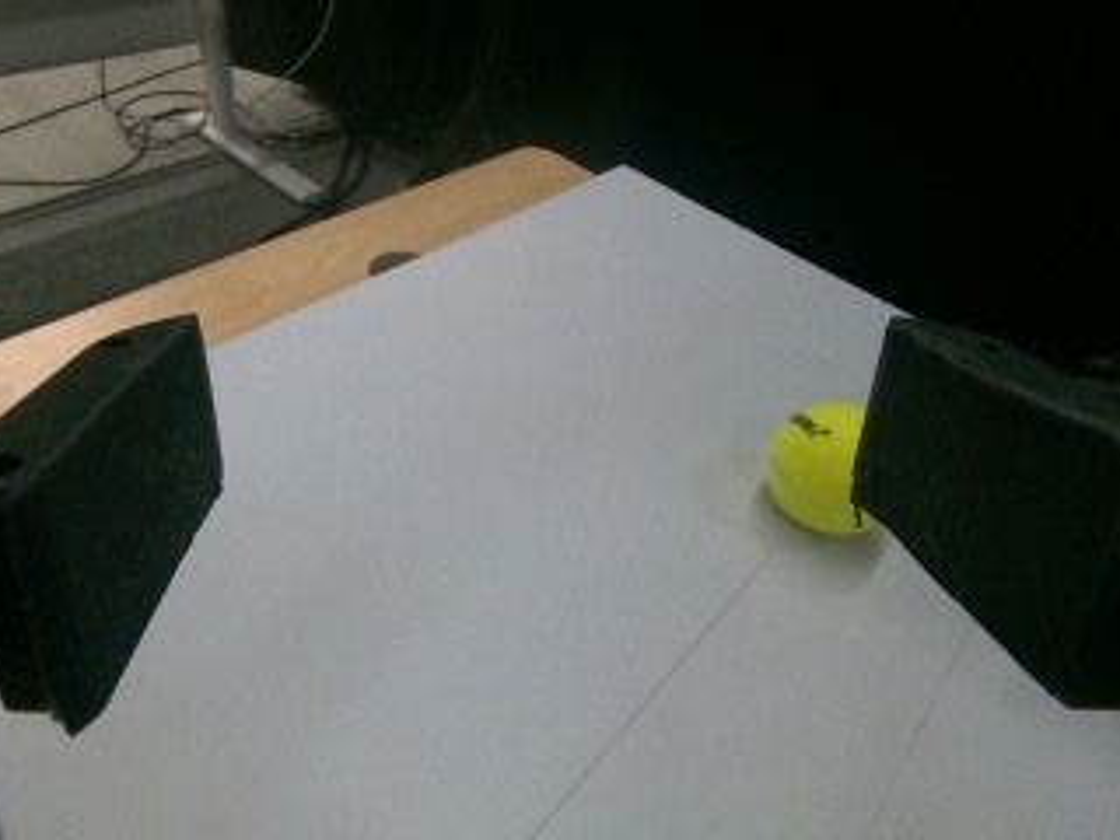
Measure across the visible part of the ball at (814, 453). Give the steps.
Physical span: about 6.3 cm
Edges: (809, 408), (824, 533)
Span in pixels = sqrt((824 - 809)^2 + (533 - 408)^2) = 126 px
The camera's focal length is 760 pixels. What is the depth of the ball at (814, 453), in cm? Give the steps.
Distance from the camera = focal length * physical span / span in pixels = 760 * 6.3 / 126 = 38.0 cm
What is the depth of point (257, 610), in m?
0.323
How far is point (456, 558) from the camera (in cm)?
35.8
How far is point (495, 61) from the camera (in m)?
1.533
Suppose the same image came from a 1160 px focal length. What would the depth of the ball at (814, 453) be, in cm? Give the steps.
Distance from the camera = focal length * physical span / span in pixels = 1160 * 6.3 / 126 = 58.0 cm
